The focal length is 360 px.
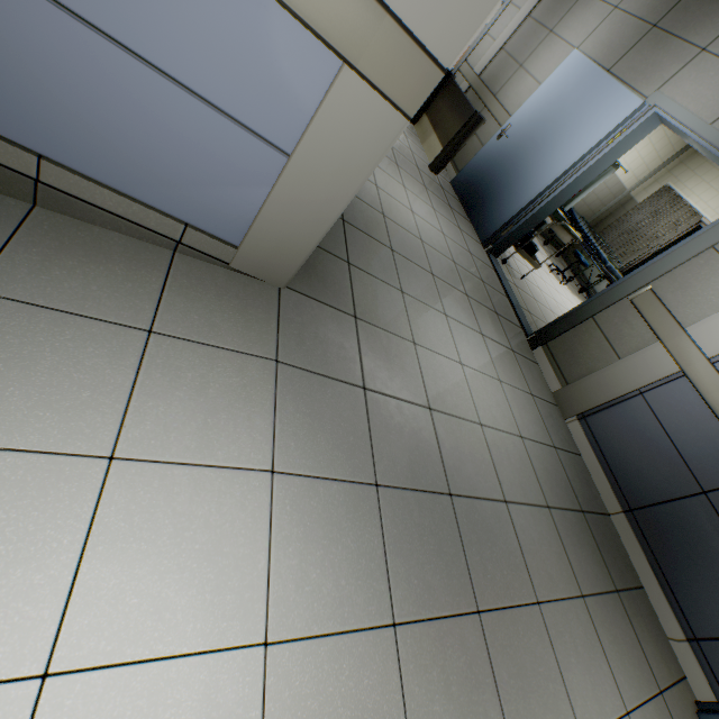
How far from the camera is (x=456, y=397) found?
7.92 ft

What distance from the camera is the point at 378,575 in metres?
1.37

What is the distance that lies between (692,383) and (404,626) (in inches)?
113

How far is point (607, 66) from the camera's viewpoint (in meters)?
4.21

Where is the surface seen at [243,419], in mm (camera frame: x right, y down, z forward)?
(-445, 230, 1376)

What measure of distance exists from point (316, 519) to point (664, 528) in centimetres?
284

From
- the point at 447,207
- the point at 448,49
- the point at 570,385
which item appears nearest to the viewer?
the point at 448,49

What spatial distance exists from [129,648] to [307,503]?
612mm

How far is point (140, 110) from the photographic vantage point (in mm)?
1220

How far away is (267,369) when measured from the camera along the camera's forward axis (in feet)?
5.13

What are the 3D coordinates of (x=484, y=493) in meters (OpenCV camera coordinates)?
(0.71, 0.77, 2.05)

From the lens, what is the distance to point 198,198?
1483mm

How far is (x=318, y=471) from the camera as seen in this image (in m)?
1.45

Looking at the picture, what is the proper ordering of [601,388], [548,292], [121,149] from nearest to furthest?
[121,149]
[601,388]
[548,292]

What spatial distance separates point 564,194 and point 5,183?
16.2ft

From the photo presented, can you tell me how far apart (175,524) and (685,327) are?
3.72m

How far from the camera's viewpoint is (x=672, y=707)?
2.09m

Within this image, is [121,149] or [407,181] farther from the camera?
[407,181]

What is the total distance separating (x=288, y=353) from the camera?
168cm

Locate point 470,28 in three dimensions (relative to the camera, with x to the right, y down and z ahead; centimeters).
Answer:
(34, -102, 111)

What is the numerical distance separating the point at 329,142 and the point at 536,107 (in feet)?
15.6

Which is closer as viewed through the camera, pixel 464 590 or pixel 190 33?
pixel 190 33

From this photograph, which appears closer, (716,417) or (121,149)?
(121,149)
